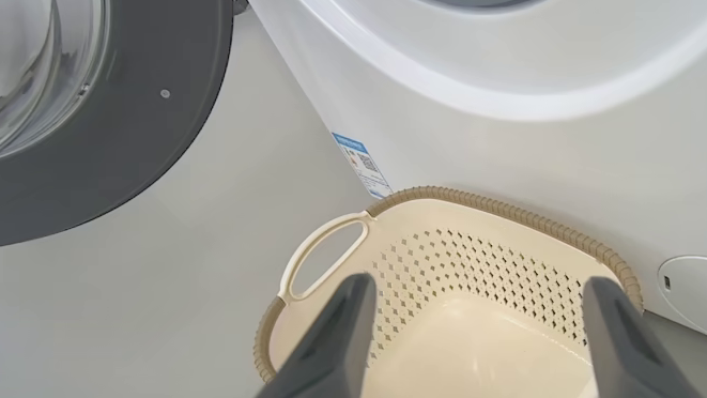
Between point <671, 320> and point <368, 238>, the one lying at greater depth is point <368, 238>.
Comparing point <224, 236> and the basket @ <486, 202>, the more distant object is point <224, 236>.
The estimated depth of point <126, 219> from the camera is 0.980 metres.
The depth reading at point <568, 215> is 0.378 metres.
